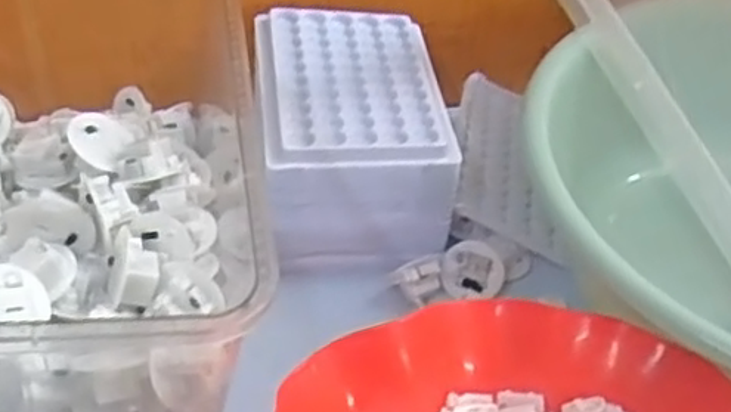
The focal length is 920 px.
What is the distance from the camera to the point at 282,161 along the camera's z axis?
44.6 cm

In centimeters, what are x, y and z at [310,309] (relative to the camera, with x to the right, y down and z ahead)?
(-2.9, 5.5, 48.2)

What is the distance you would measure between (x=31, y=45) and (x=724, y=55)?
1.289ft

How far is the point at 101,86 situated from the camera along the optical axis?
54.9 cm

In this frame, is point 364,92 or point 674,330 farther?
point 364,92

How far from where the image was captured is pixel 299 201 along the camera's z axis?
458 millimetres

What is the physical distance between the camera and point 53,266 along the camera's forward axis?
1.116 ft

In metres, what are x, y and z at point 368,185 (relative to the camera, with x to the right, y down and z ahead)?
(0.001, -0.010, 0.460)

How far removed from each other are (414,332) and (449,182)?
104 mm

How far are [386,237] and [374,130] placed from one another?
0.061 meters

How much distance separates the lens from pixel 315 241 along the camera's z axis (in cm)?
47.4

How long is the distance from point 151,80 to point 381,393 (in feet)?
0.872

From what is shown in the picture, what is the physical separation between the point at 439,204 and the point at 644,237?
114mm

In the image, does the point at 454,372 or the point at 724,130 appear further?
the point at 724,130

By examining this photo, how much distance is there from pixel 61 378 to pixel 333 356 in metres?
0.106

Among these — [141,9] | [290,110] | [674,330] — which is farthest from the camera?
[141,9]

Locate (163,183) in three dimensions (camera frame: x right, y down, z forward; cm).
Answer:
(-8.8, -1.0, 39.6)

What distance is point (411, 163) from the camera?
454mm

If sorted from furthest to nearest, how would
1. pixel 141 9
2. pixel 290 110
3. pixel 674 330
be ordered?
pixel 141 9 → pixel 290 110 → pixel 674 330

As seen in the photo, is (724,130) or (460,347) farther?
(724,130)

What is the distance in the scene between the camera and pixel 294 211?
1.513ft

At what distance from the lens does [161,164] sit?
390 millimetres

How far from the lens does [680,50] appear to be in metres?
0.506
